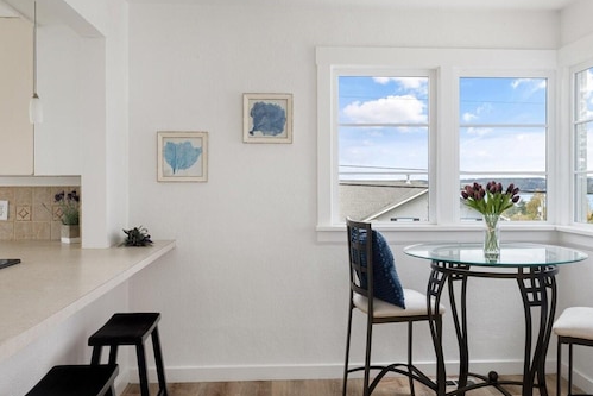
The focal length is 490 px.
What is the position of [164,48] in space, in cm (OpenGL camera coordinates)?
(-87, 99, -321)

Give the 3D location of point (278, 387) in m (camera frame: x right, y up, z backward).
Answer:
(-0.11, -1.21, -3.18)

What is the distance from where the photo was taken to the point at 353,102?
3377 mm

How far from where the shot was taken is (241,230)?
10.7ft

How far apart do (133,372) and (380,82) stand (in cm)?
258

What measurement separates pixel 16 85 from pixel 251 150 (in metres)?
1.45

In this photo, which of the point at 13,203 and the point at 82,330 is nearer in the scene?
the point at 82,330

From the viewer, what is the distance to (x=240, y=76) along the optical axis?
10.6 feet

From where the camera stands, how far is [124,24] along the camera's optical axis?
10.3 feet

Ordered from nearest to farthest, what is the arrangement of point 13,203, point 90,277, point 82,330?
1. point 90,277
2. point 82,330
3. point 13,203

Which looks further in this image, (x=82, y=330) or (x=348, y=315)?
(x=348, y=315)

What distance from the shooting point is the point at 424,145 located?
3.40 meters

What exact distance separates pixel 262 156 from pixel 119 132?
2.99 feet

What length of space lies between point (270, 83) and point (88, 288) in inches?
74.6

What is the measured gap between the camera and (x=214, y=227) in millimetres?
3266

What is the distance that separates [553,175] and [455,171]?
2.28 feet

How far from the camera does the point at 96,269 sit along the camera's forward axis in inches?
86.4

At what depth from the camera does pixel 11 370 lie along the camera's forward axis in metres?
1.88

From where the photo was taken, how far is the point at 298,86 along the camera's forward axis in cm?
326

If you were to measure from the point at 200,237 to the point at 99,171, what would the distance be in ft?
2.56

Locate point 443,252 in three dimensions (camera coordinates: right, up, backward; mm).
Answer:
(811, -300, -2683)

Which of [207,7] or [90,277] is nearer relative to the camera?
[90,277]

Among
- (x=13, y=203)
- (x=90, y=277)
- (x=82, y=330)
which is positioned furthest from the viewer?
(x=13, y=203)
